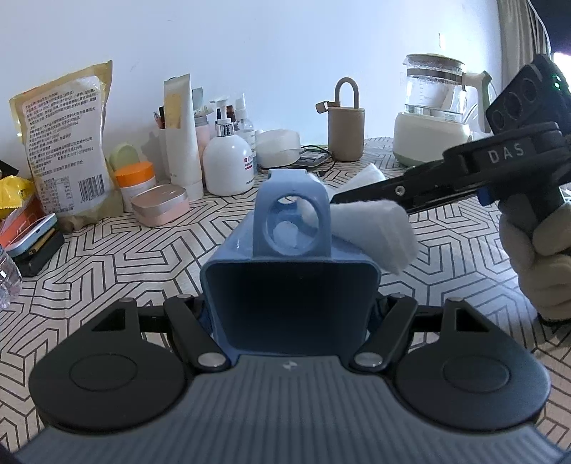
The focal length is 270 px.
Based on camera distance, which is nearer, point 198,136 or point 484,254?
point 484,254

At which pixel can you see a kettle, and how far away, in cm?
(432, 114), 41.6 cm

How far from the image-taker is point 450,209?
1.083 ft

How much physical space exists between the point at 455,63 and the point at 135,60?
59.1cm

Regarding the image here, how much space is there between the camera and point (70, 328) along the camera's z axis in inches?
6.11

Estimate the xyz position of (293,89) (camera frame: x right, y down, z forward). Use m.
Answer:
(0.011, -0.313, 0.567)

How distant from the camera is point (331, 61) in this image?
589mm

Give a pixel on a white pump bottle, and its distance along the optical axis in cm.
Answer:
(228, 164), 36.5 cm

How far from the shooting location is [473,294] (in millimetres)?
186

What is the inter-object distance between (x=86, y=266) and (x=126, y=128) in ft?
0.946

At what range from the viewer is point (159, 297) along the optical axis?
19.9 cm

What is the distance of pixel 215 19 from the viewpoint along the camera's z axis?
405 mm

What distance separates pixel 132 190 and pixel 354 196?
330mm

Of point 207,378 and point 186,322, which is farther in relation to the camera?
point 186,322

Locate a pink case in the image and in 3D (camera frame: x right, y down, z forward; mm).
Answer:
(158, 203), at (-161, -26, 303)

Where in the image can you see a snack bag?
[64,142]

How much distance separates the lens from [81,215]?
29.3 centimetres

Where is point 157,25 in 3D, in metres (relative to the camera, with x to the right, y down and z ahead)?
(-0.246, -0.372, 0.352)

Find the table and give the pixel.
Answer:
(445, 246)

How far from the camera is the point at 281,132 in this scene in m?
0.455

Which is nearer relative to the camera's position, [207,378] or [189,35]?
[207,378]

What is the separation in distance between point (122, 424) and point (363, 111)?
0.557m

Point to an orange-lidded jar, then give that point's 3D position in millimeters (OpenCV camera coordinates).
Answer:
[133, 178], at (-222, -66, 333)
